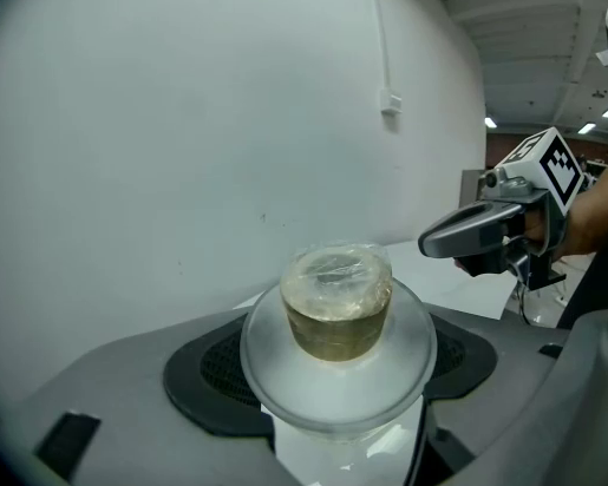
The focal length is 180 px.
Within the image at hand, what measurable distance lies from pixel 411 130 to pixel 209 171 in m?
0.824

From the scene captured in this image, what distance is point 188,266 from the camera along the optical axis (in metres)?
0.433

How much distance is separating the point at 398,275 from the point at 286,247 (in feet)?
1.194

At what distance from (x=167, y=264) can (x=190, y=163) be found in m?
0.255

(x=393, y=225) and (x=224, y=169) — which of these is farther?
(x=393, y=225)

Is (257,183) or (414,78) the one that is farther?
(414,78)

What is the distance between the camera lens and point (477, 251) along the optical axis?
11.8cm

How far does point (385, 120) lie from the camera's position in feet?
1.781

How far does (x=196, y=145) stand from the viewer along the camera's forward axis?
1.142ft

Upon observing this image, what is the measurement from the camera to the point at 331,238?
609 mm

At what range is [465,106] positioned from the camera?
0.808 m

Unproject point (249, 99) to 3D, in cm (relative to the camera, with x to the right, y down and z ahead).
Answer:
(-14.6, -34.6, 35.3)

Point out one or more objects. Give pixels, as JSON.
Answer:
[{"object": "small container", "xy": [338, 302]}]

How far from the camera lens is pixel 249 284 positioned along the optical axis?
52.9 centimetres

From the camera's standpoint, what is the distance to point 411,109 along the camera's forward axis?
0.579 meters

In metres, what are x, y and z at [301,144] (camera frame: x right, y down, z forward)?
(-0.012, -0.275, 0.454)

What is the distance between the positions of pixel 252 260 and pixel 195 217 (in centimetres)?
18.8

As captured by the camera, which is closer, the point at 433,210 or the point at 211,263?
the point at 211,263
